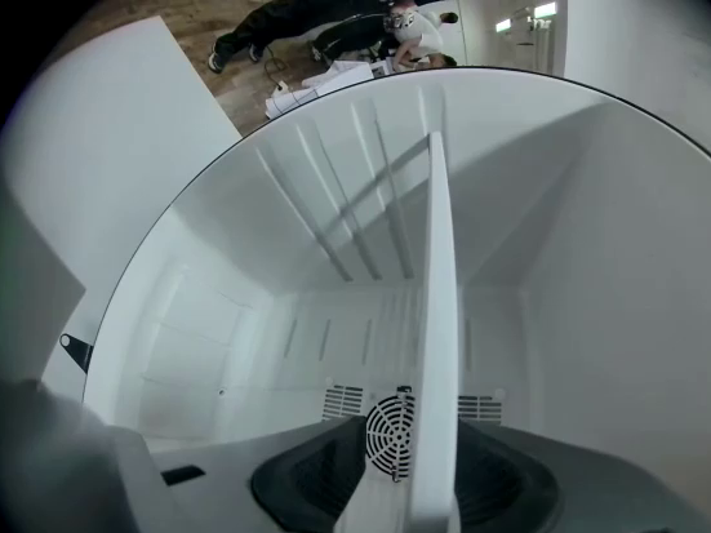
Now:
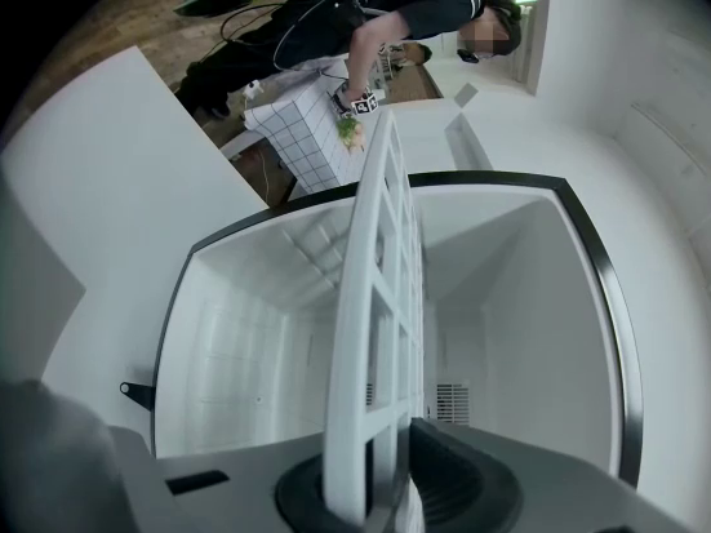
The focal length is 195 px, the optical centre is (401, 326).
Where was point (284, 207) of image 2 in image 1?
moved
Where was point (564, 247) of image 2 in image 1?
moved
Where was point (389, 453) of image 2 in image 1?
moved
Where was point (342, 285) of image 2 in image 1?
moved
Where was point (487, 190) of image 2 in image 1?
moved
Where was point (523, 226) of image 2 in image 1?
moved
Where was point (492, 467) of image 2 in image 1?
on the gripper
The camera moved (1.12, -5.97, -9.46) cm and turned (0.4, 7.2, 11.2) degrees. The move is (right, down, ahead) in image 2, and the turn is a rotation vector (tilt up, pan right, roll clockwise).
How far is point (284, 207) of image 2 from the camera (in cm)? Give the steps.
Same point in image 1: it moved, so can't triangulate
Depth ≈ 13.2 cm
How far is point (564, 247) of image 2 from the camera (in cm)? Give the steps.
Same point in image 1: it moved, so can't triangulate
Depth ≈ 12.0 cm
